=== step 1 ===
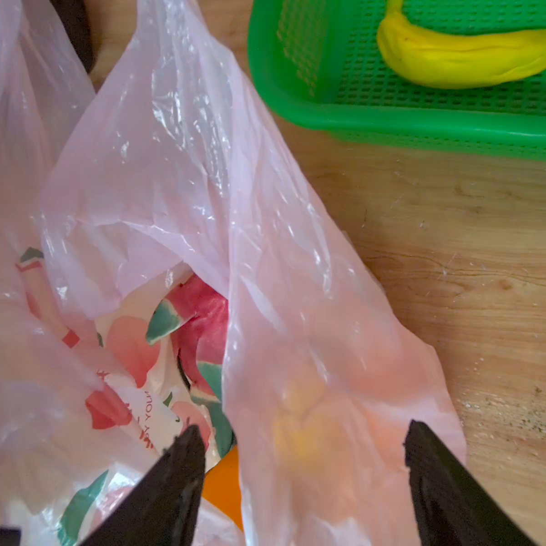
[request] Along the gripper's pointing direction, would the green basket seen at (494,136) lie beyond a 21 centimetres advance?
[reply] no
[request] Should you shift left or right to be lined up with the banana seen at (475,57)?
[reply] right
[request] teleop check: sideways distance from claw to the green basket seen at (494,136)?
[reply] right: 10.8 centimetres
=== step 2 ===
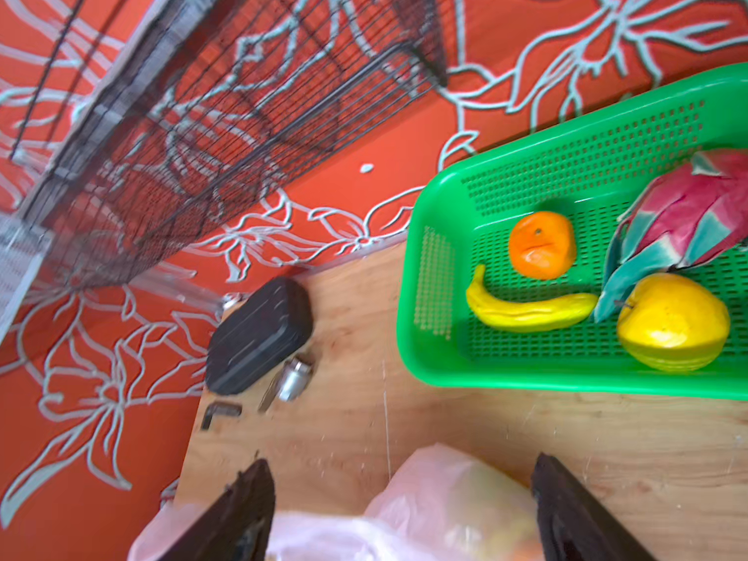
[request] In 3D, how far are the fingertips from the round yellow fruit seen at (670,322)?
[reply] 27.3 centimetres
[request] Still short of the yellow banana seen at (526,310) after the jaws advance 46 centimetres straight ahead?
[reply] no
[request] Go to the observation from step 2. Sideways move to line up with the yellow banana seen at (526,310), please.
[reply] right: 13.3 centimetres
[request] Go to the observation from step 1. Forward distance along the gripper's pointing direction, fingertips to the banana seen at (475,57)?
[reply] 22.6 centimetres
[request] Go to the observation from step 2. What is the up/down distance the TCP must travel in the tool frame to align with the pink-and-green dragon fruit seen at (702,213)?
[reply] up: 1.8 centimetres
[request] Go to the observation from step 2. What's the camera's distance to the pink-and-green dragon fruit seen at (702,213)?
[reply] 27.3 centimetres
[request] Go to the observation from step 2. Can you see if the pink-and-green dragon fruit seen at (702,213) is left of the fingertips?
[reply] no
